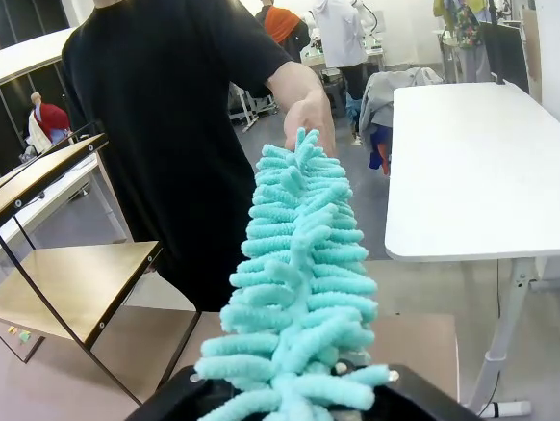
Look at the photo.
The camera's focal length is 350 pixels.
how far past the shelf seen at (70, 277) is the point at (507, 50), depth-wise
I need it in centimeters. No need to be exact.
95
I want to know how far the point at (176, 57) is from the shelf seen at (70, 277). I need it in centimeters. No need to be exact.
42
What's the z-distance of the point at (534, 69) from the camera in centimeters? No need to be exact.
124
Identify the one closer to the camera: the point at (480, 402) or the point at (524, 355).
point at (480, 402)
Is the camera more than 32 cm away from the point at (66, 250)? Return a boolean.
true
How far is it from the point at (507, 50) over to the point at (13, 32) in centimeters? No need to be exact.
694
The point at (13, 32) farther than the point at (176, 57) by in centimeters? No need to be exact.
363
